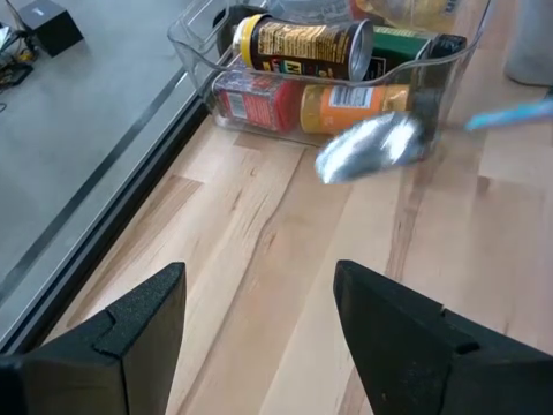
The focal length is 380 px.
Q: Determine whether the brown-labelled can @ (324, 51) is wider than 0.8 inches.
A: Yes
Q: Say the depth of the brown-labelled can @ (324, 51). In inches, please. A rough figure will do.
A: 12 inches
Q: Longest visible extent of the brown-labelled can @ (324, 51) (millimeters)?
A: 123 millimeters
